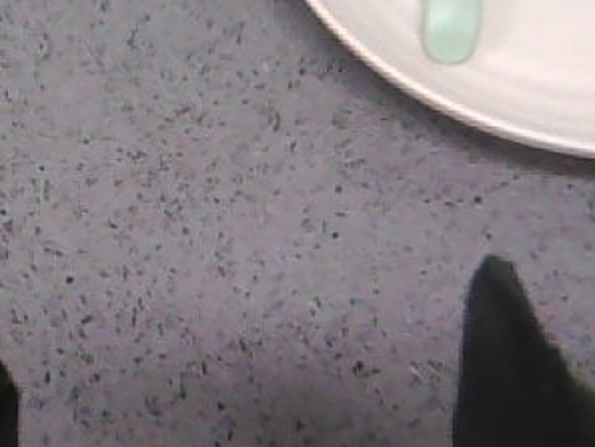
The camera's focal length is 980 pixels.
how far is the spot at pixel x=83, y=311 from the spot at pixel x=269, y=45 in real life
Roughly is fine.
About 10cm
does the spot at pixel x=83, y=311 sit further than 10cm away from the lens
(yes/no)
Yes
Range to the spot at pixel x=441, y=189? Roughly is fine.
About 29cm
